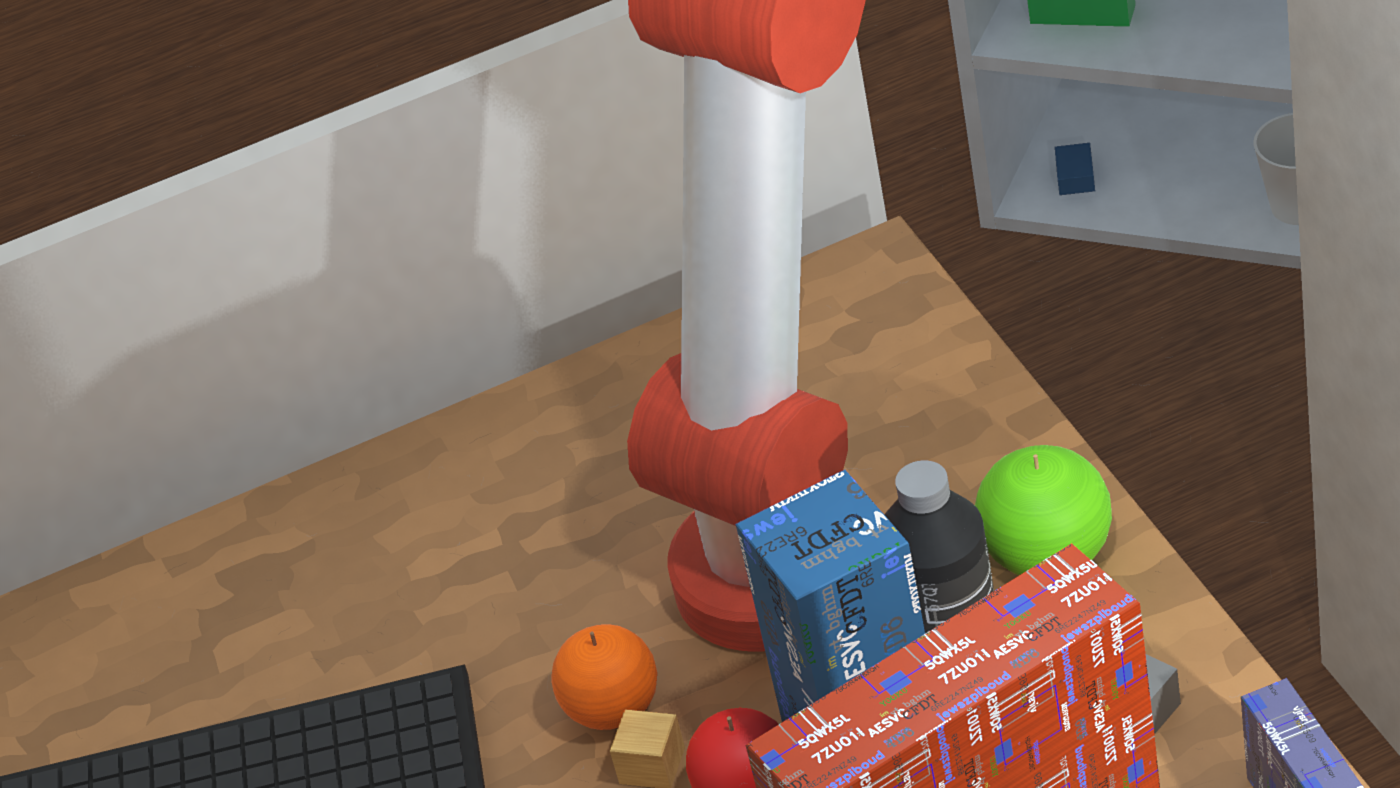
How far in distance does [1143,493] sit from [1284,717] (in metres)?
1.191

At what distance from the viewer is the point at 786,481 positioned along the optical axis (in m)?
1.810

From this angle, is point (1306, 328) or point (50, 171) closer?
point (1306, 328)

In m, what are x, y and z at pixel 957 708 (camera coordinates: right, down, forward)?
(0.118, 0.145, 1.426)

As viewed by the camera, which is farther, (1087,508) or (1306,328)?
(1306,328)

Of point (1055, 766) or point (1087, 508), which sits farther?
point (1087, 508)

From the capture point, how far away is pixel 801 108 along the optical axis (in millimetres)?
1728

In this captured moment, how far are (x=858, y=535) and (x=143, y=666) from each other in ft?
1.769

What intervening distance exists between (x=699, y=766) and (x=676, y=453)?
0.607ft

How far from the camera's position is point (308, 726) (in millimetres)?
1888

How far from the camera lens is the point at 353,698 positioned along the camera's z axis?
1899 millimetres

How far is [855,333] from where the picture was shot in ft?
6.845

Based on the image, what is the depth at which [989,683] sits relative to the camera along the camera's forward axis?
143.4 centimetres

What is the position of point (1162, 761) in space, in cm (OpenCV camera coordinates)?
(26.5, 21.1, 177.8)

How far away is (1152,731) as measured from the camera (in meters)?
1.517

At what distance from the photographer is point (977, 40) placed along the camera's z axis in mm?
3041

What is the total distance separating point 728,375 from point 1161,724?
0.322 metres
